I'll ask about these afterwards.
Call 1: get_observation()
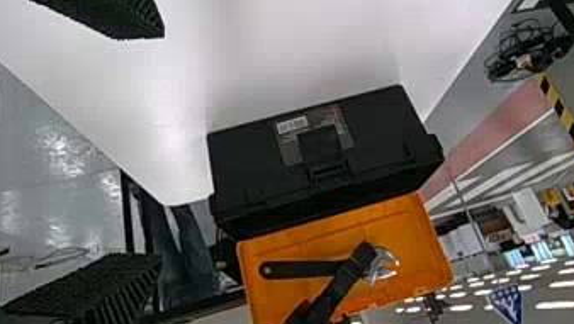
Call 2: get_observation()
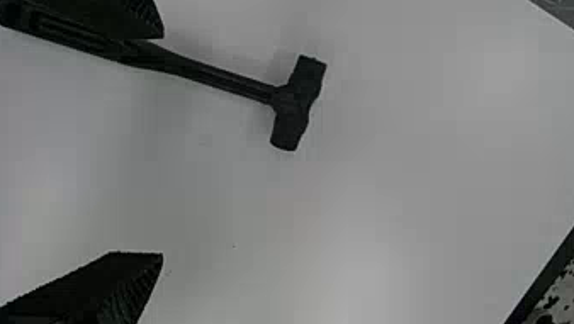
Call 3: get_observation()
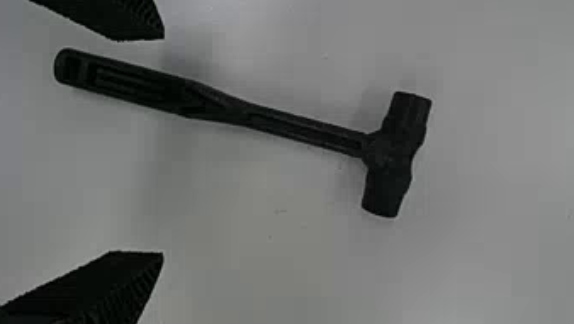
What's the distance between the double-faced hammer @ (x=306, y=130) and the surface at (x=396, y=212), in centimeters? 7.0
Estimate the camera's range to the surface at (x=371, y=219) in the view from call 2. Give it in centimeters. 34.0
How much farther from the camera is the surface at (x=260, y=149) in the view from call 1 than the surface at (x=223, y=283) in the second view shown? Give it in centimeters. 22.1
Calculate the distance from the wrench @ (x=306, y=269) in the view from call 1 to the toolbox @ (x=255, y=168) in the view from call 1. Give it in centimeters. 18.3
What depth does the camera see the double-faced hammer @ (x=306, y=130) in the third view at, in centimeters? 20.9
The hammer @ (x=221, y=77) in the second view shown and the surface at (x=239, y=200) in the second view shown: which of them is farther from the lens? surface at (x=239, y=200) in the second view shown
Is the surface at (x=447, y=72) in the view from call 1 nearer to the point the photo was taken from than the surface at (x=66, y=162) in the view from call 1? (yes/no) Yes
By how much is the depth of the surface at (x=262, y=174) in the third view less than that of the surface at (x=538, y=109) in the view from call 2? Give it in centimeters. 9.8
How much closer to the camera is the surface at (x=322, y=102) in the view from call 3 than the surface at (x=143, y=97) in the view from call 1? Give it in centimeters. 24.6
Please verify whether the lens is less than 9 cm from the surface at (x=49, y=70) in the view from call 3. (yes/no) No
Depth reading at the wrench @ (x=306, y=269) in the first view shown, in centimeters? 59.2
